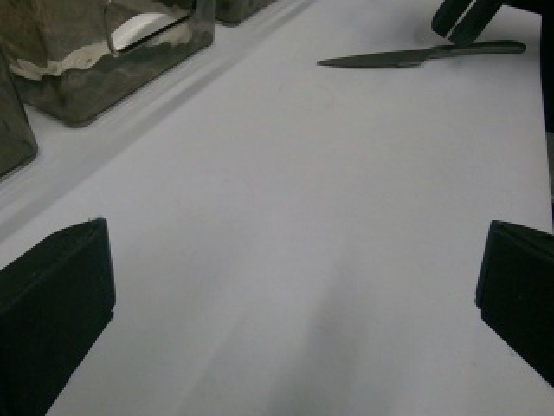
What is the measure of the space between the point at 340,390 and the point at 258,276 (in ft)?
0.184

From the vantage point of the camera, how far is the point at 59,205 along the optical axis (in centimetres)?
17.7

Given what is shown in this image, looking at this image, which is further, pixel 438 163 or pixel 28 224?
pixel 438 163

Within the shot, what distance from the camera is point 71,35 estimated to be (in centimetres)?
18.1

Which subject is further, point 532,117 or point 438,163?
point 532,117

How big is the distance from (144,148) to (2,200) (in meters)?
0.074

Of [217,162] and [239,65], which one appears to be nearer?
[217,162]

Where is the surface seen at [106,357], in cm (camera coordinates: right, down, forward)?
(-6.3, 5.5, 13.5)

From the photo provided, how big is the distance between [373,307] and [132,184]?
0.133 metres

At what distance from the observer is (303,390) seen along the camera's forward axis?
138 mm

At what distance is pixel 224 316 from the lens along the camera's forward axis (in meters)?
0.152

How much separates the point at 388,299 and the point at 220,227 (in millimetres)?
84

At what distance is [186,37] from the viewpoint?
266 mm

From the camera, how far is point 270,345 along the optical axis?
5.79 inches

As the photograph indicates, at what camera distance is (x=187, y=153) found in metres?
0.215

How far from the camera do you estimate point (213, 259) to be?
0.557 ft

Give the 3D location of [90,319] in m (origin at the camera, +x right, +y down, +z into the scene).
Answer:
(-0.040, 0.024, 0.078)

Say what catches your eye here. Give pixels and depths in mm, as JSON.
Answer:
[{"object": "knife", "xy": [414, 56], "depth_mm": 335}]
